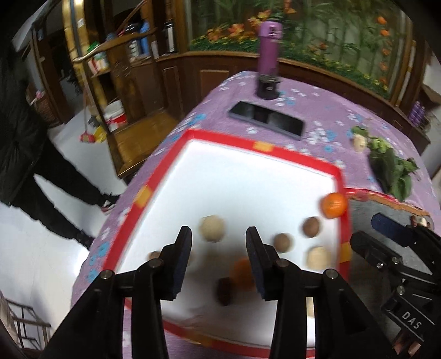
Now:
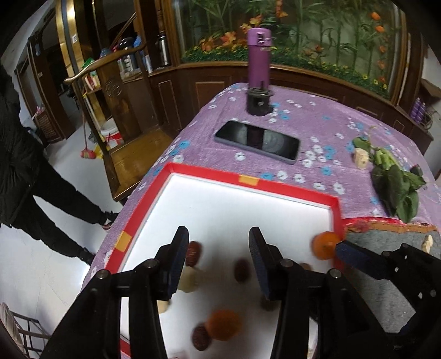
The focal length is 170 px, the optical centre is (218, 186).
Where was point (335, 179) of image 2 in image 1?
[336, 156]
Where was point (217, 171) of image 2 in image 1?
[236, 137]
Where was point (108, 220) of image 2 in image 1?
[107, 202]
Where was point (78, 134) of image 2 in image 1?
[77, 119]
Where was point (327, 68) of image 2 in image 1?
[330, 65]
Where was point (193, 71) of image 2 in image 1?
[199, 59]
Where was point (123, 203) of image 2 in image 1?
[128, 180]
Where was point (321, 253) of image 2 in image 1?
[327, 211]
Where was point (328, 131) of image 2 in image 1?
[330, 118]
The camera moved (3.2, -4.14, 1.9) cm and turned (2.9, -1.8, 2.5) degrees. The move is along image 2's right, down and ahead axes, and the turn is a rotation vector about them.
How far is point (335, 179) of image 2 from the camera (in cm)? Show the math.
Same point in image 1: (336, 156)
Lens distortion: too large to triangulate
Estimated depth ≈ 24.2 cm
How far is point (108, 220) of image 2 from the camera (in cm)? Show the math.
Same point in image 1: (107, 202)
Lens distortion: too large to triangulate
Estimated depth ≈ 98.0 cm
